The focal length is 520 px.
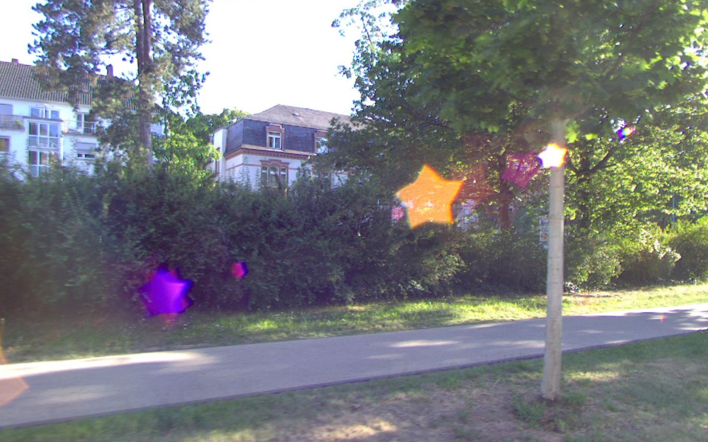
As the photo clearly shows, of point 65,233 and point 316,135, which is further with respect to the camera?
point 316,135

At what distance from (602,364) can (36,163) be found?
47047 mm

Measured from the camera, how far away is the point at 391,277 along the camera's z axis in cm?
983

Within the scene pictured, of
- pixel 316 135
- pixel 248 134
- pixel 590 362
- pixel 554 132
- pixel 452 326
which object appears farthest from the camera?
pixel 316 135

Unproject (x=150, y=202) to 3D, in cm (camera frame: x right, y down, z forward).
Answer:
(-305, -27, 756)

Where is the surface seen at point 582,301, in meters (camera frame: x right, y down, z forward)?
(5.47, 1.87, 12.80)

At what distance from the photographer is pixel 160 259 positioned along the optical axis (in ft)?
24.5

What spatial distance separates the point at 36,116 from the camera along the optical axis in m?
43.4

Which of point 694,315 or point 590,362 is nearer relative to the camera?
point 590,362

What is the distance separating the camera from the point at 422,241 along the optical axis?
10.4m

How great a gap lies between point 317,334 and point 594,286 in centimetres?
895

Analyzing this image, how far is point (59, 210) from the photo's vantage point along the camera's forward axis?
7.93 meters

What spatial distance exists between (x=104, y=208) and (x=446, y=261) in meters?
6.58

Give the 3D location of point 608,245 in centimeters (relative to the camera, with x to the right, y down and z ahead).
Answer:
(756, 71, 1600)

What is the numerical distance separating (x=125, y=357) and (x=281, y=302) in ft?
8.28

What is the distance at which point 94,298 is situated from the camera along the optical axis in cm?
657

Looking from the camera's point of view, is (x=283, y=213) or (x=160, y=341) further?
(x=283, y=213)

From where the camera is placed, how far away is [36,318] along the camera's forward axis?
7278mm

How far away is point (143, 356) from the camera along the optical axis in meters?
6.74

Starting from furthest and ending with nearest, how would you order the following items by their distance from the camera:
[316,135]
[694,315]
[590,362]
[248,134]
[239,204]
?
1. [316,135]
2. [248,134]
3. [694,315]
4. [239,204]
5. [590,362]

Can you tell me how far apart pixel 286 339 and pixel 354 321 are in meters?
1.78

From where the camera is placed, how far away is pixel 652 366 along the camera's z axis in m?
6.86

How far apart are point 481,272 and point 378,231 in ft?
11.1
